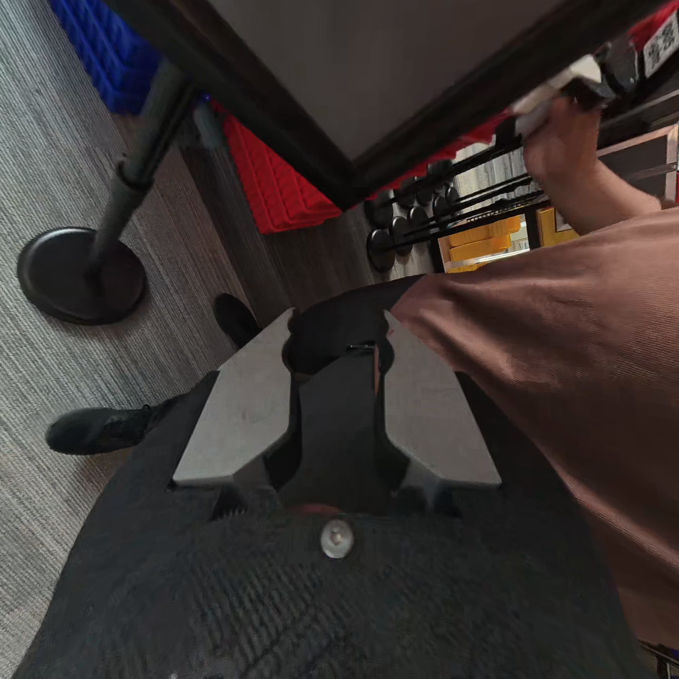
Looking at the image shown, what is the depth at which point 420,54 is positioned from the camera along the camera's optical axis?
0.424 ft

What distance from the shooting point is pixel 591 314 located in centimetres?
21.4

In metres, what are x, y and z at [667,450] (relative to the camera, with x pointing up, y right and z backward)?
(-0.064, 0.191, -0.166)

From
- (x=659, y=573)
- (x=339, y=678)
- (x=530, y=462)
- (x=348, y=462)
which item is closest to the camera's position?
(x=339, y=678)

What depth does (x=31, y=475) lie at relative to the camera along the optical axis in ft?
2.135

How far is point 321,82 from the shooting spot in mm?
138

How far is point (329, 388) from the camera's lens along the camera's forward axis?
13.99 inches

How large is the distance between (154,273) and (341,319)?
64.6 centimetres

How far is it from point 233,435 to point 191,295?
964 mm

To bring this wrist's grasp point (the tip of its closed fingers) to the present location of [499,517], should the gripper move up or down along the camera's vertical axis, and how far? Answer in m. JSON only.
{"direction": "down", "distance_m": 0.050}

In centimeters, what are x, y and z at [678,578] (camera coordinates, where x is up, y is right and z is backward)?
(-13.5, 19.1, -16.0)

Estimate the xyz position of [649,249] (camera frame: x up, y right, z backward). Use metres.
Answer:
(0.070, 0.242, -0.222)

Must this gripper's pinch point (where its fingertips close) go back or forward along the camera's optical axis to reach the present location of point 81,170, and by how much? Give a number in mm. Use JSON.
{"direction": "forward", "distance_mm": 578}

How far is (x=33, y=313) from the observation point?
0.662m

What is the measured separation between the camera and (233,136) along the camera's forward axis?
3.198ft

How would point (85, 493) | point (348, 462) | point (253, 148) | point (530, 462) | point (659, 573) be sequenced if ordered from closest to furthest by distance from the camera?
point (530, 462) → point (659, 573) → point (348, 462) → point (85, 493) → point (253, 148)

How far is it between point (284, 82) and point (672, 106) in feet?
3.521

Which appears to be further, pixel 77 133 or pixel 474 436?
pixel 77 133

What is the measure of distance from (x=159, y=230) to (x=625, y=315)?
1033mm

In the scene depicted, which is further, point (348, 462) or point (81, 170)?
point (81, 170)

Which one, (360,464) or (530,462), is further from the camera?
(360,464)

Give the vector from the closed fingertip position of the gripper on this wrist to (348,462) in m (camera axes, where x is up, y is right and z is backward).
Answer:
(-0.128, 0.008, -0.111)

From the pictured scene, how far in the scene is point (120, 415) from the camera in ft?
2.276

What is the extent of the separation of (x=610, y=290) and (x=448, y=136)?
0.171 meters

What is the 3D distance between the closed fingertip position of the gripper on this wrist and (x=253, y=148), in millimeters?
1035

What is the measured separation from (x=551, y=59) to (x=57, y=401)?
39.09 inches

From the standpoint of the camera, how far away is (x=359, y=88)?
14.1 centimetres
